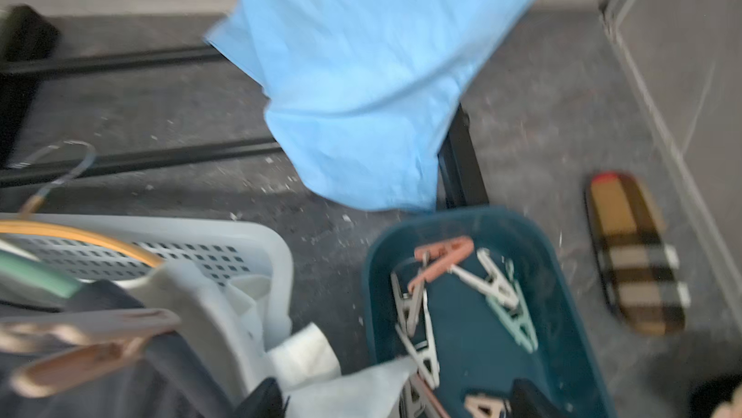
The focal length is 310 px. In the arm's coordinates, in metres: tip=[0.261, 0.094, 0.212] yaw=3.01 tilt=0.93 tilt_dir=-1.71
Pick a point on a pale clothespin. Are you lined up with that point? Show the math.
Pale clothespin: at (112, 335)
Spot straight below the gripper: (400, 386)
Offset right in the picture ≈ -0.114 m
Offset up in the picture ≈ 0.016 m
Picture right, in the arm's axes = (cos(yaw), sin(yaw)) = (cos(3.01), sin(3.01)) = (-0.991, 0.131)
Picture up, in the arm's axes = (-sin(yaw), cos(yaw)) = (-0.131, -0.991)
Move = offset right × picture right + offset up × picture up = -0.114 × (-0.991, 0.131) + 0.016 × (-0.131, -0.991) = (0.111, -0.031) m
Goal = tip + move = (0.261, 0.094) + (0.111, -0.031) = (0.372, 0.063) m
Length of the move = √(0.111² + (-0.031)²) = 0.115 m
Lined up (within 0.02 m)? 0.115 ≥ 0.02, so no
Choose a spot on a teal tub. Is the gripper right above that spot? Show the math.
Teal tub: at (482, 359)
Spot straight below the gripper: (400, 386)
Offset right in the picture ≈ 0.075 m
Offset up in the picture ≈ 0.019 m
Picture right, in the arm's axes = (cos(yaw), sin(yaw)) = (cos(3.01), sin(3.01)) = (-0.991, 0.131)
Picture up, in the arm's axes = (-sin(yaw), cos(yaw)) = (-0.131, -0.991)
Move = offset right × picture right + offset up × picture up = 0.075 × (-0.991, 0.131) + 0.019 × (-0.131, -0.991) = (-0.077, -0.009) m
Goal = tip + move = (0.261, 0.094) + (-0.077, -0.009) = (0.184, 0.085) m
Length of the move = √((-0.077)² + (-0.009)²) = 0.078 m
Lined up (within 0.02 m)? 0.078 ≥ 0.02, so no
